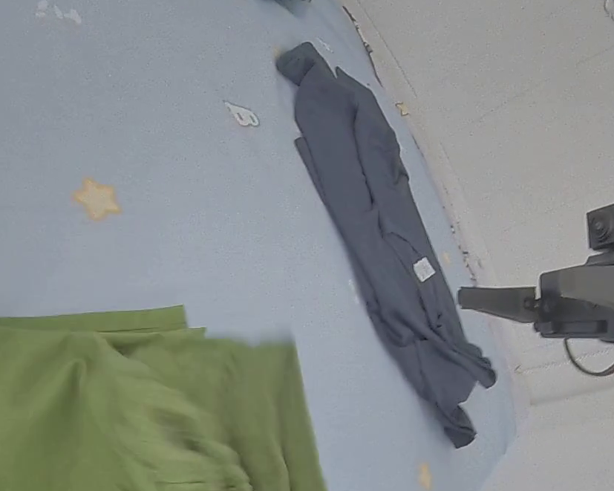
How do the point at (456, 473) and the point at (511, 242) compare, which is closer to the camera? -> the point at (456, 473)
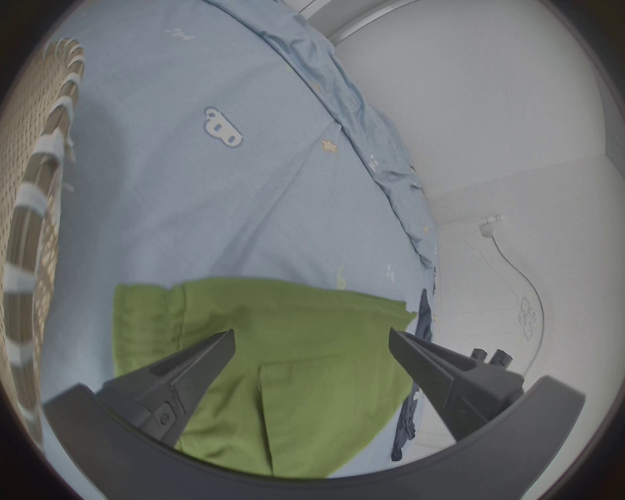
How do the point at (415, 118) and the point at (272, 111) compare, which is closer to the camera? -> the point at (272, 111)
